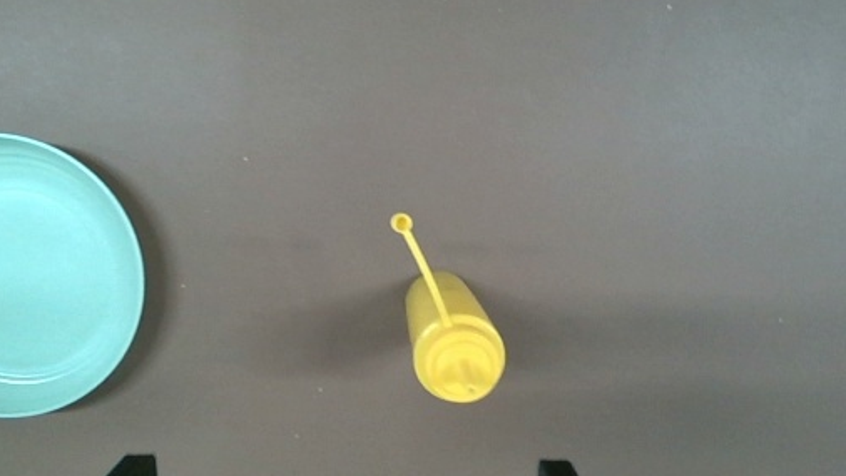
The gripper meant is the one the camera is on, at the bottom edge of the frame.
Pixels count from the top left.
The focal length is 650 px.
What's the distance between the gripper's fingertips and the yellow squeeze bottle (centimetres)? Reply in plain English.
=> 16.5cm away.
